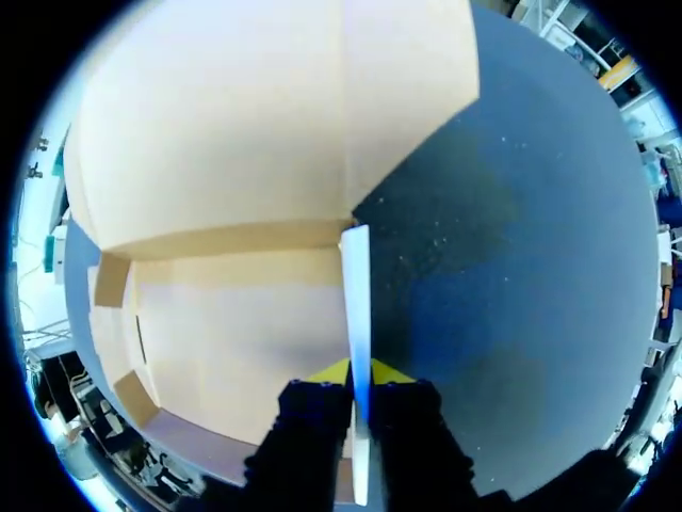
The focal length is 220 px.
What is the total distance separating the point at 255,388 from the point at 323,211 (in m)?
0.11

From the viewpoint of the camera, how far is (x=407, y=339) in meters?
0.11

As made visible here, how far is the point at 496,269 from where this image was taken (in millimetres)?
104

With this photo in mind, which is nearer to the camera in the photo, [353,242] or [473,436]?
[353,242]

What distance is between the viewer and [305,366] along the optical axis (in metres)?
0.11

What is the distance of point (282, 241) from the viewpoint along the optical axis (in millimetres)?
104

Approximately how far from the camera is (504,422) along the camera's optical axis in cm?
10.4

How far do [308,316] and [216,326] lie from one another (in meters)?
0.06

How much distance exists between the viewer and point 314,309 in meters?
0.11

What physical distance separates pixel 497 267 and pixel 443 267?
3.3 cm

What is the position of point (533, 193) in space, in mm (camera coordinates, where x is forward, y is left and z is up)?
(102, -112, 51)

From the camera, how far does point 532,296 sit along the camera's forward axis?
103 millimetres

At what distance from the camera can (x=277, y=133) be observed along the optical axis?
102 mm

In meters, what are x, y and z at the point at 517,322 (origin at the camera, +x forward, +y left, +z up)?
(0.104, -0.094, -0.029)

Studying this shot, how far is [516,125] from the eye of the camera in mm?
101

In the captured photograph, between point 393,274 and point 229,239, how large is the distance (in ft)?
0.29

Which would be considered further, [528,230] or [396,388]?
[528,230]

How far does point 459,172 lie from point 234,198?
12.4 centimetres

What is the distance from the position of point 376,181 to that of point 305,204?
3.8 centimetres

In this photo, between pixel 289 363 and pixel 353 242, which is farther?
pixel 289 363

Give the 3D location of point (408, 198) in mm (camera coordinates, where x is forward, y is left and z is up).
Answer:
(107, -27, 38)
